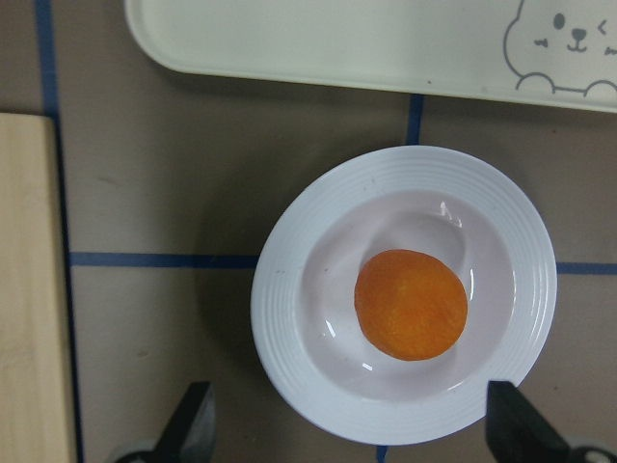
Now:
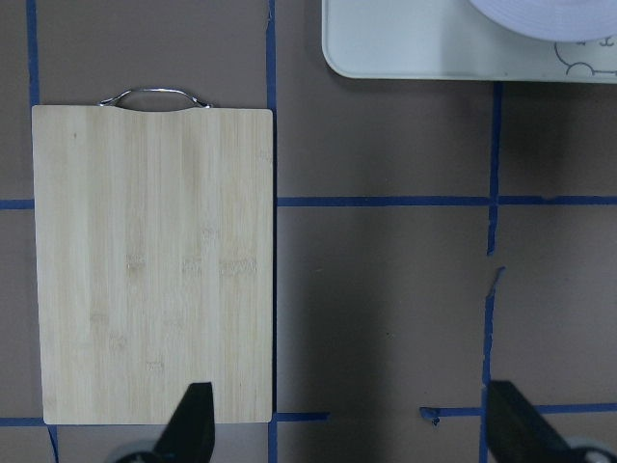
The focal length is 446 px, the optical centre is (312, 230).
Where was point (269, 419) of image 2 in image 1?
out of view
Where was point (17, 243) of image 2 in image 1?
out of view
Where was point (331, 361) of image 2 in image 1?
hidden
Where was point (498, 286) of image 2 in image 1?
hidden
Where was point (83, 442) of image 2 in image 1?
out of view
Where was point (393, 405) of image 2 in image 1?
out of view
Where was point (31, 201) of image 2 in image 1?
out of view
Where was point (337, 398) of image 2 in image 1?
out of view
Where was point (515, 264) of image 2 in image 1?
hidden
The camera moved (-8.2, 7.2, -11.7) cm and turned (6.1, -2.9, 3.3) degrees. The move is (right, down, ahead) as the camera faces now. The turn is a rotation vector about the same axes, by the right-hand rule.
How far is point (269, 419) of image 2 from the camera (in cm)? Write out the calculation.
In image 1: out of view, so can't triangulate
Depth ≈ 48.0 cm
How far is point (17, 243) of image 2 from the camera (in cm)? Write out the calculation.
In image 1: out of view, so can't triangulate
Depth ≈ 45.9 cm
